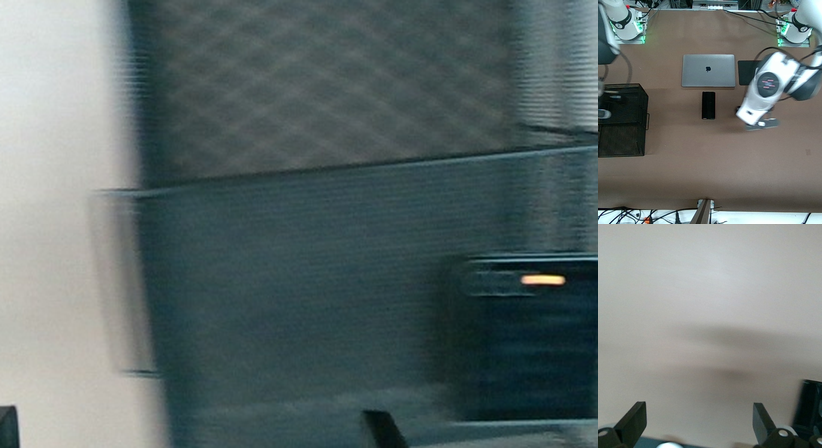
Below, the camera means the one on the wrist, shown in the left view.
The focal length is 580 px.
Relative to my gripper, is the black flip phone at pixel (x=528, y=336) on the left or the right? right
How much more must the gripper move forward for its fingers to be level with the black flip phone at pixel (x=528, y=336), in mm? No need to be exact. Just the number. 99
